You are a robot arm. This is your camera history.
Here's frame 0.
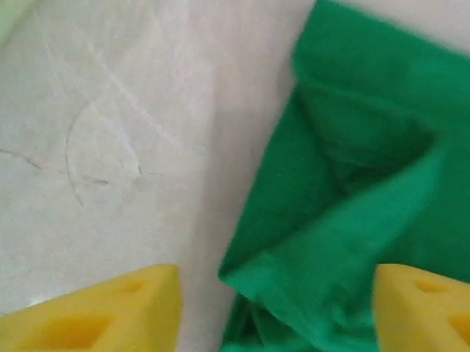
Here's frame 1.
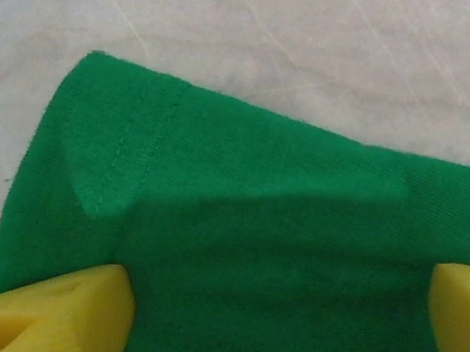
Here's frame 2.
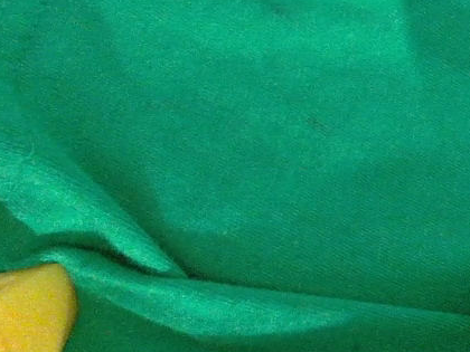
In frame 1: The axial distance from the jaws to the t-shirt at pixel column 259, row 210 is 0.5 centimetres.
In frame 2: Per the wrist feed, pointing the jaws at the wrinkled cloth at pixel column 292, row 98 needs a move up.
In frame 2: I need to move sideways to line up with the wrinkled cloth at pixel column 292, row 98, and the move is 0.3 centimetres to the right.
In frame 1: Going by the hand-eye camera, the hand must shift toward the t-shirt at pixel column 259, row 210 up.
